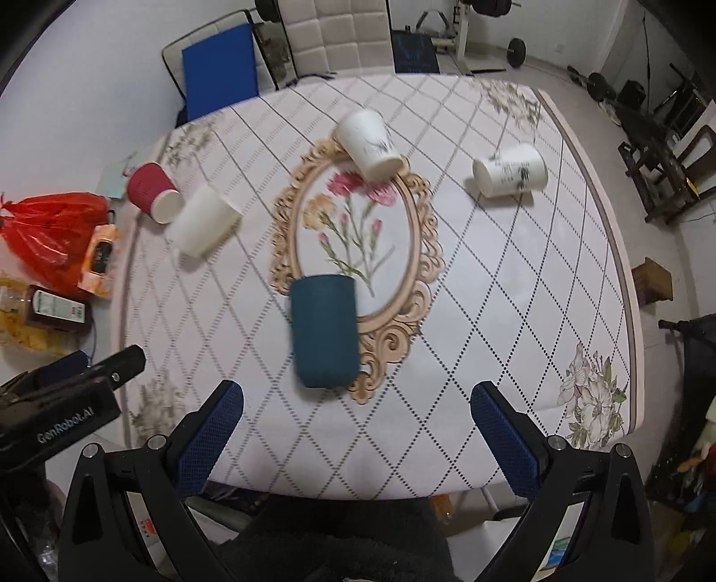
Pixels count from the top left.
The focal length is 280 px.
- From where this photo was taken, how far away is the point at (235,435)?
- 30.7 centimetres
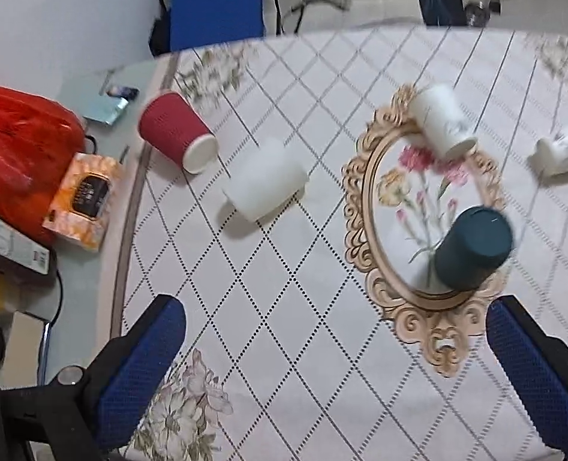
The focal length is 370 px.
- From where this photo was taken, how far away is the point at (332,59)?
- 57.5 centimetres
